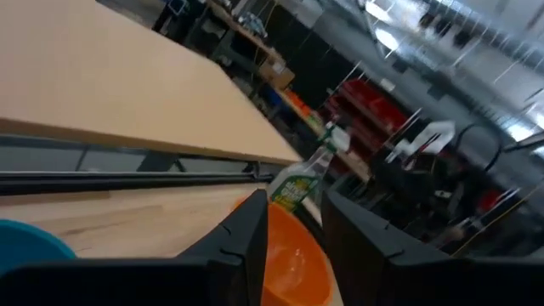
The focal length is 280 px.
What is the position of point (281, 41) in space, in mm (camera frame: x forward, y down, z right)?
(4481, -1871, 123)

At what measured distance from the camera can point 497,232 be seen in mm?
3886

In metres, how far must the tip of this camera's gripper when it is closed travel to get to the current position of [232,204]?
0.549

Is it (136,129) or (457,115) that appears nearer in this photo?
(136,129)

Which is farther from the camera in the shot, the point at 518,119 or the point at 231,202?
the point at 518,119

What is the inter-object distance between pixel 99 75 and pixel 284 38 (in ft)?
14.079

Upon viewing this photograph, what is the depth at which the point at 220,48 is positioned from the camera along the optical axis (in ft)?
10.592

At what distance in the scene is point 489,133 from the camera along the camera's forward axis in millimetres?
3868

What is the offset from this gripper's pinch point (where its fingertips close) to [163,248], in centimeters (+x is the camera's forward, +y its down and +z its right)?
(31.1, 12.3, -18.0)

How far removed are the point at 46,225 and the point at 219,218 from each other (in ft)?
0.964

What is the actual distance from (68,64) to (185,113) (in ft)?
0.888

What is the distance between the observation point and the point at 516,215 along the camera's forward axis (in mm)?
3827

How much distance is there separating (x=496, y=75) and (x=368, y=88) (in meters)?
1.621

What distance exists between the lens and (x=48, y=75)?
47.6 cm

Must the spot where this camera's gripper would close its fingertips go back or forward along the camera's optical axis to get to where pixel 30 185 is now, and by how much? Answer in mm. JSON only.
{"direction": "forward", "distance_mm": 230}

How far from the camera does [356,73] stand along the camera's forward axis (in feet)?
14.111

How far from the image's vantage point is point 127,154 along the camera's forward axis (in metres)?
0.512

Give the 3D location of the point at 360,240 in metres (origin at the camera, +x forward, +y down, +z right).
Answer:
(0.070, 0.022, 0.022)

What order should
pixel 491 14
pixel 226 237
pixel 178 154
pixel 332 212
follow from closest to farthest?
pixel 226 237 < pixel 332 212 < pixel 178 154 < pixel 491 14

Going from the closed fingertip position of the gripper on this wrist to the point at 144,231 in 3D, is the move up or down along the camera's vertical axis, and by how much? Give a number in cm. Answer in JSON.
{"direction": "down", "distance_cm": 9.7}

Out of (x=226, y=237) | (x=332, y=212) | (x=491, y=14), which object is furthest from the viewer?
(x=491, y=14)

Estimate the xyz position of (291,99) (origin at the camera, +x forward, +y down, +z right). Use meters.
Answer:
(3.077, -0.634, 0.198)

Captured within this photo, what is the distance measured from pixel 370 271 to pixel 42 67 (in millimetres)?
627

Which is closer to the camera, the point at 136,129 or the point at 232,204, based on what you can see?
the point at 136,129

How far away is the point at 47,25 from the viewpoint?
23.39 inches

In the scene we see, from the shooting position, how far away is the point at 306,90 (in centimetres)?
441.8

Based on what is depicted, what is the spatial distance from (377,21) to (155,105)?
4473 mm
